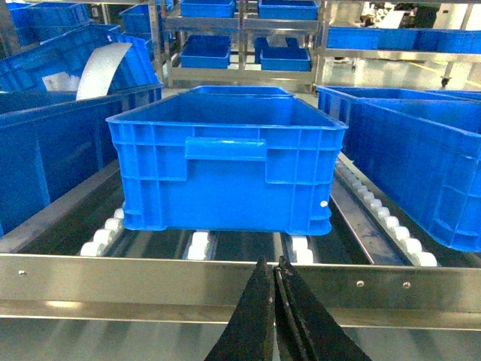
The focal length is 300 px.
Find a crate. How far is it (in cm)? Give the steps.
Location: (226, 166)
Edges: (118, 156), (335, 163)
Size in pixels = sqrt((335 - 118)^2 + (163 - 156)^2) = 217 px
Physical size ≈ 29.0 cm
Distance = focal length * physical size / size in pixels = 300 * 29.0 / 217 = 40.1 cm
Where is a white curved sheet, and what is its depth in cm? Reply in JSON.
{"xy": [101, 68], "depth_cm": 71.1}
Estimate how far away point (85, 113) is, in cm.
59.9
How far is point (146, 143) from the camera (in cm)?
39.1
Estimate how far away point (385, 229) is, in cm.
50.9
